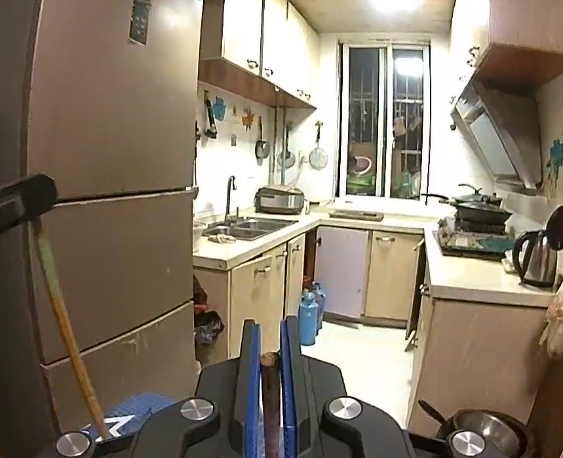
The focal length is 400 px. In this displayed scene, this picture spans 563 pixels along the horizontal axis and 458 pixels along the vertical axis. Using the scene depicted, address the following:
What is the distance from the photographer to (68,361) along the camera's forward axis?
30.48 inches

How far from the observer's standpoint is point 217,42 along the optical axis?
1.677 m

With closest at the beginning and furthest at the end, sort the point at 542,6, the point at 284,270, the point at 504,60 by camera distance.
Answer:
the point at 542,6, the point at 504,60, the point at 284,270

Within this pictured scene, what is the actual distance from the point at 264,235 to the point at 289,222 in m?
0.570

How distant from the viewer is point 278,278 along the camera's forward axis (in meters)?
2.163

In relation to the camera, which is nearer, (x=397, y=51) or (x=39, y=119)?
(x=39, y=119)

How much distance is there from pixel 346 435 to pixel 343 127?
3408mm

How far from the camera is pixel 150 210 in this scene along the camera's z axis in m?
1.001

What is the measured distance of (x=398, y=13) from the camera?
2.528 m

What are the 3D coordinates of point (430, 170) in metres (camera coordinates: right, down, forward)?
(1.221, -0.476, 3.138)

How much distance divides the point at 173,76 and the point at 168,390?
2.971ft

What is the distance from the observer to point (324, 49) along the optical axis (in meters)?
3.155

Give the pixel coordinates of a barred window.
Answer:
(384, 121)

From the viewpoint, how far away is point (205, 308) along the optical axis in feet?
5.425

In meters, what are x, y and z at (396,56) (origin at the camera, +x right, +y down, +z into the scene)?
(0.973, -1.443, 3.085)

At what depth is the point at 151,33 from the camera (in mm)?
897

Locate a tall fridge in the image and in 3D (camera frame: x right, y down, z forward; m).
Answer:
(86,144), at (-0.416, -0.179, 0.779)

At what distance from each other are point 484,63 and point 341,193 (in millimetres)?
2050

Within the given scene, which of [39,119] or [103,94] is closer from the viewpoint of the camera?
[39,119]
